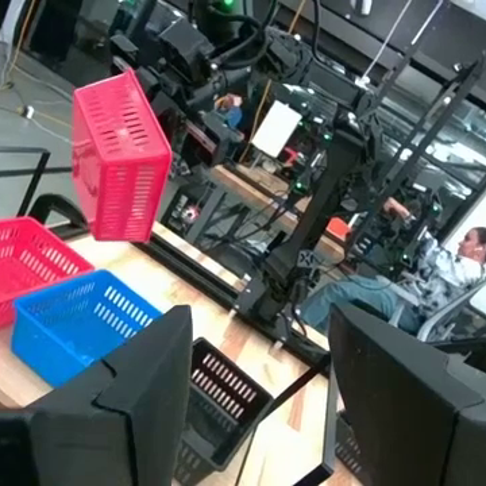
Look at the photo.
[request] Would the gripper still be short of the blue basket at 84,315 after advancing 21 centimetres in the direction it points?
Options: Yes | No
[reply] Yes
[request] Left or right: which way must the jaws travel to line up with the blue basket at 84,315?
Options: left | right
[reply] left
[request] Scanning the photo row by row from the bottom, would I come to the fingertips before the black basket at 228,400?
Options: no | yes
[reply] no
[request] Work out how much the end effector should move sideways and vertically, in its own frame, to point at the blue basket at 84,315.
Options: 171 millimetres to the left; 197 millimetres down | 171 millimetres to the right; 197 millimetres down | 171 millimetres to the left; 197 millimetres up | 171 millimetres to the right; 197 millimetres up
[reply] 171 millimetres to the left; 197 millimetres down
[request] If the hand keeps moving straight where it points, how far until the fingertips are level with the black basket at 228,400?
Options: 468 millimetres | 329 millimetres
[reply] 329 millimetres
